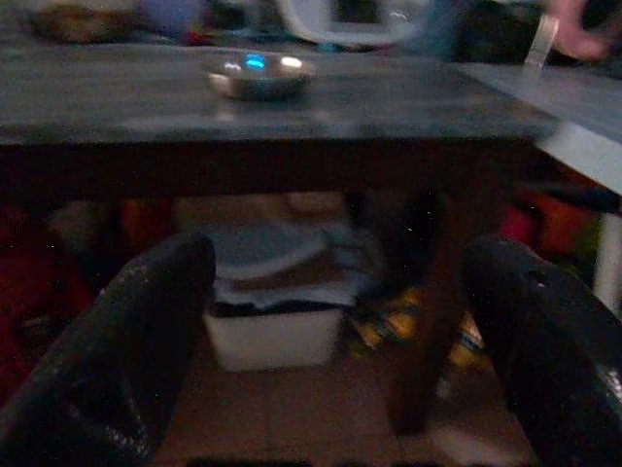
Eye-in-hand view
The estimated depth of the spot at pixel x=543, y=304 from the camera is 0.069 m.
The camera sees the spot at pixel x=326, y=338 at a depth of 0.891 m.
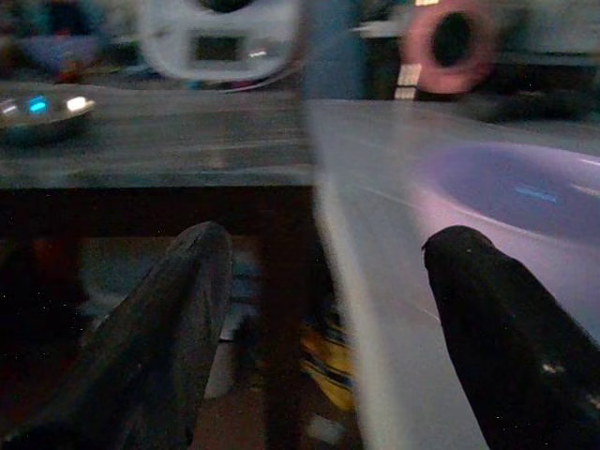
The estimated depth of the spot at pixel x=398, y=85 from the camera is 0.676 m.
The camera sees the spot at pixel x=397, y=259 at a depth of 0.231 m.
